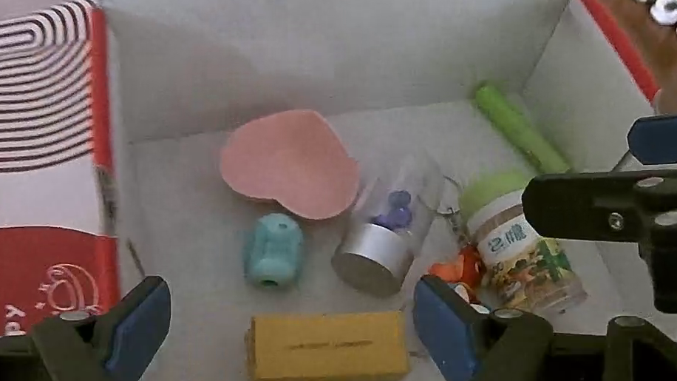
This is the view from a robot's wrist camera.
> Estimate the pink heart-shaped dish seen at (292, 160)'s real width, not how big it looks in the image. (in cm) Return JSON.
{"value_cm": 7.5}
> In terms of depth, which comes first from the camera: the green tube seen at (497, 110) or the pink heart-shaped dish seen at (292, 160)? Return JSON.
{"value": "pink heart-shaped dish"}
